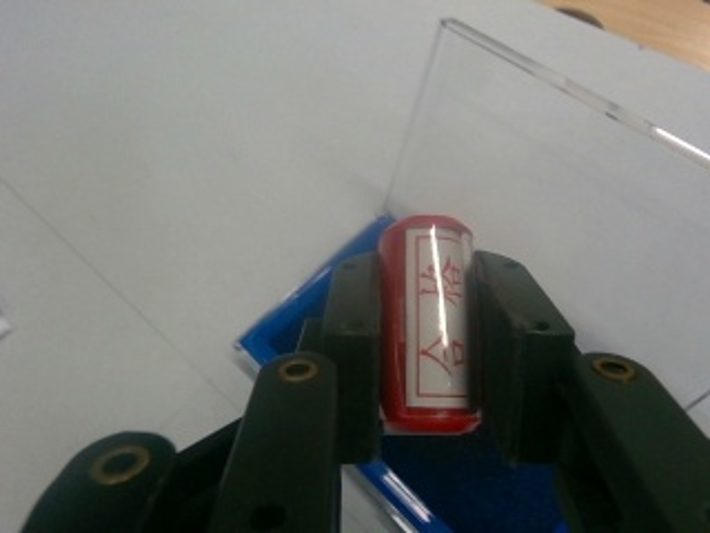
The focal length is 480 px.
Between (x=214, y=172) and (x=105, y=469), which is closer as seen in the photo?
(x=105, y=469)

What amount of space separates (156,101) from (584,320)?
256 mm

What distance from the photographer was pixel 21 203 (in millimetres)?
254

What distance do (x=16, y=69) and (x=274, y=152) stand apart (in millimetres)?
184

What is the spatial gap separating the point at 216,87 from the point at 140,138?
0.171 feet

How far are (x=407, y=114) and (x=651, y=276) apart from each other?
0.477 feet

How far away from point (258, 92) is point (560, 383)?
254 millimetres

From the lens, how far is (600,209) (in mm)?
218

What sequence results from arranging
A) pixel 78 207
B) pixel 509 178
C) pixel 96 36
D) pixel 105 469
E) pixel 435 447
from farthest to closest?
pixel 96 36
pixel 78 207
pixel 509 178
pixel 435 447
pixel 105 469

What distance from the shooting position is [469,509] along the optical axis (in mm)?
155

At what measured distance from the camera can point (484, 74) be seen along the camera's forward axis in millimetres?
161

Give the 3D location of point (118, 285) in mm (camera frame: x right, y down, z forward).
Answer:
(-107, 9, 225)

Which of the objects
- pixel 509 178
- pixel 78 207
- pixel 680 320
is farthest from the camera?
pixel 78 207

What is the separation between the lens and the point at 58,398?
0.201 metres

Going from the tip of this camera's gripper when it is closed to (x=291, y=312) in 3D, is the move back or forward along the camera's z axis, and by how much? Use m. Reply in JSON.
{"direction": "forward", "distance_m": 0.079}

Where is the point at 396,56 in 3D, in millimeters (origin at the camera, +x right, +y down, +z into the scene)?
(25, -125, 284)

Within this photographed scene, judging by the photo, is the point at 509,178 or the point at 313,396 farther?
the point at 509,178

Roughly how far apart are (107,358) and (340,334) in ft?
0.554

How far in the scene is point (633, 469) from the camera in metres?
0.051

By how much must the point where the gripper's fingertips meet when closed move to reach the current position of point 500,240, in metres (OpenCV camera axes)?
(0.052, -0.018, 0.108)

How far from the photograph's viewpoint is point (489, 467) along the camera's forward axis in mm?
160

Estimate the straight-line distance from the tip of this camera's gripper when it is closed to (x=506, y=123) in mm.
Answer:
105

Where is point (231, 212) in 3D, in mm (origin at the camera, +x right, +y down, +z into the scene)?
(-60, -27, 239)

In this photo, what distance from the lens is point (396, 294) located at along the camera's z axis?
0.097 meters

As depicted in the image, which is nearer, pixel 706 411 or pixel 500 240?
pixel 706 411

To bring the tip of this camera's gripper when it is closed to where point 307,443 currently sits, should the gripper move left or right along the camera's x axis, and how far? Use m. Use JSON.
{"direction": "left", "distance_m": 0.021}

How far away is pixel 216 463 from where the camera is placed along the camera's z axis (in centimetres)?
6.8
